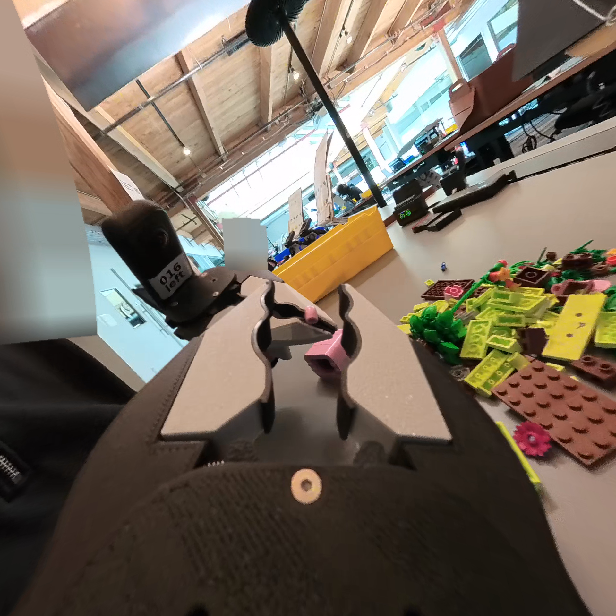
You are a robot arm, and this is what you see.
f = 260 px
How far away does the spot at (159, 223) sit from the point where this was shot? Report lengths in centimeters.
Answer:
19.8 cm
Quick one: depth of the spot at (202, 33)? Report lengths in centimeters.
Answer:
201.2 cm
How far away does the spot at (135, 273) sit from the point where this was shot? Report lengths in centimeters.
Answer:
20.6 cm
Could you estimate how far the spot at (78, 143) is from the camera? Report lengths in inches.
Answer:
64.1 in
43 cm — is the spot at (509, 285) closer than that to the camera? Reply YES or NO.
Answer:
YES
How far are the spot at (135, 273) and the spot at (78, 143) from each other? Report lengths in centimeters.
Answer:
217.8 cm
